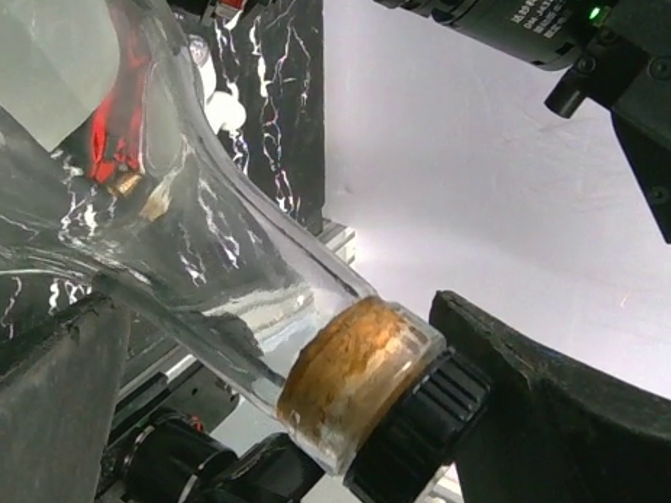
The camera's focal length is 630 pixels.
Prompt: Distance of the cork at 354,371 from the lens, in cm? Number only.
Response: 9.4

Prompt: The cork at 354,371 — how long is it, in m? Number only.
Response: 0.025

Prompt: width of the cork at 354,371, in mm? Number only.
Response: 15

